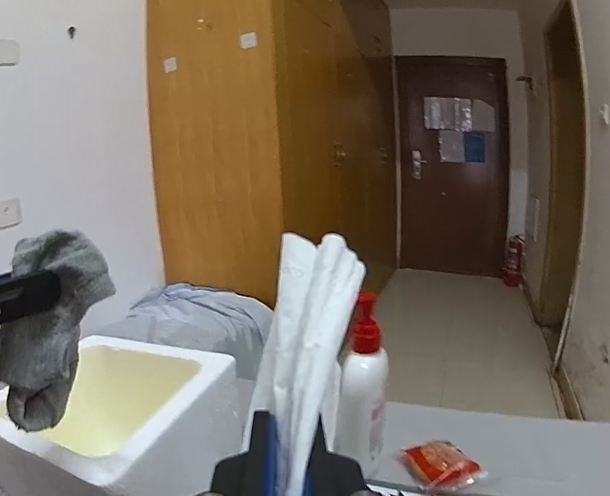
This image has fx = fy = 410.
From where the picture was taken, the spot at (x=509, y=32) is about 3.07 m away.
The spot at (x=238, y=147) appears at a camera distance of 1.48 m.
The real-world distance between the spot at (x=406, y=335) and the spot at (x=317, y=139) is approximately 1.34 m.
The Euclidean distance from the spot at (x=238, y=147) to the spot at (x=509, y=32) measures 3.13 m.
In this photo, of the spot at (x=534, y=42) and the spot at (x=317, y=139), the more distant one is the spot at (x=534, y=42).
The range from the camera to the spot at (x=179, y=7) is 1.43 m.
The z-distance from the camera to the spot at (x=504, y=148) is 3.34 m.
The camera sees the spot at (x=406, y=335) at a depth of 2.45 m.
